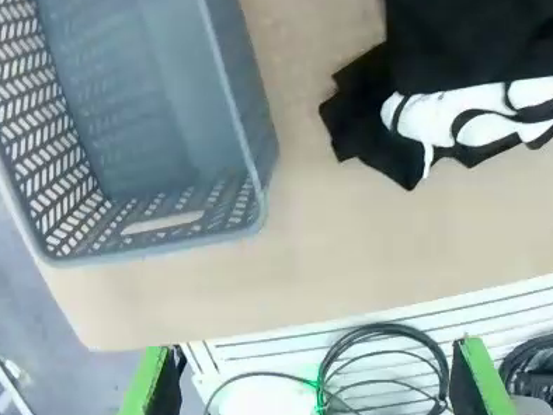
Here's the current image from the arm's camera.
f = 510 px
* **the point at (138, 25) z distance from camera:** 0.446 m
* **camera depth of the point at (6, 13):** 0.408 m
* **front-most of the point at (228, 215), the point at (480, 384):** the point at (480, 384)
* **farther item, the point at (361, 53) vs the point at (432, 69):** the point at (361, 53)
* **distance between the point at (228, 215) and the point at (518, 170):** 0.278 m
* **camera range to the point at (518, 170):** 0.451 m
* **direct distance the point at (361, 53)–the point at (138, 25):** 0.209 m
